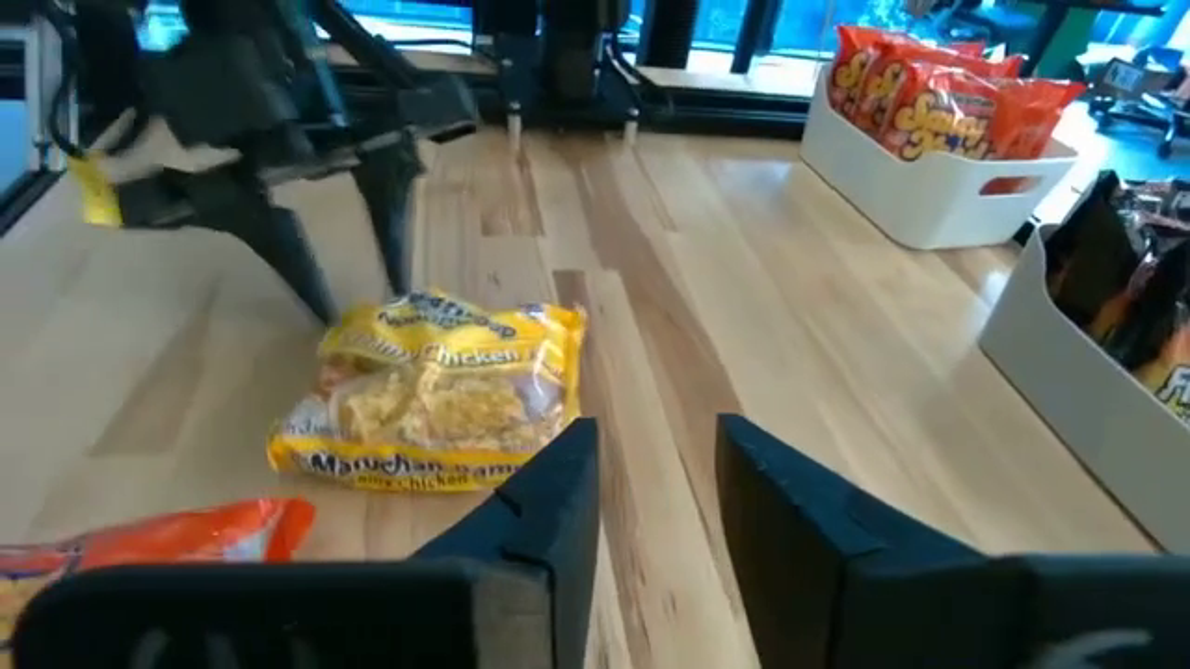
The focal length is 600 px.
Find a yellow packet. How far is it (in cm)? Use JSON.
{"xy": [439, 400], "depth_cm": 24.4}
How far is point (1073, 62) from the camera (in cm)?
391.9
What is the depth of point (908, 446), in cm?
32.3
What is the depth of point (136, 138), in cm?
44.6
